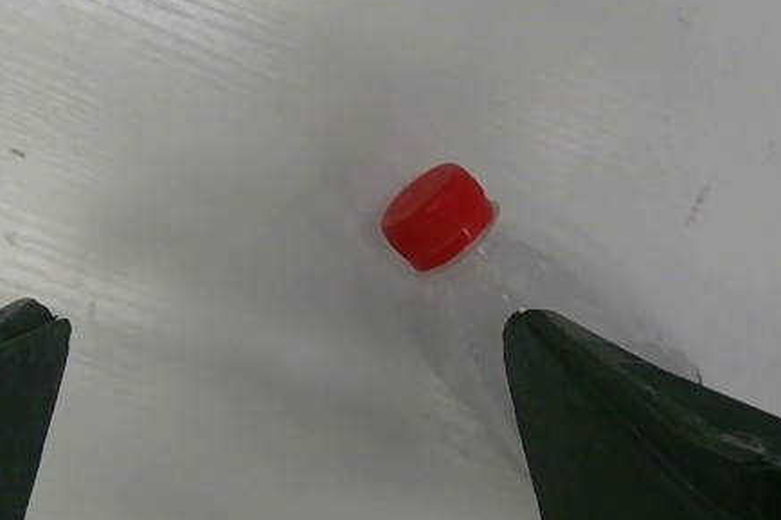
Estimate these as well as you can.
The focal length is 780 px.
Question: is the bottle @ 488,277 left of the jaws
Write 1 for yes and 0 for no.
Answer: 0

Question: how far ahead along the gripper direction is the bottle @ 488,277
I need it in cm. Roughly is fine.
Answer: 8 cm forward.

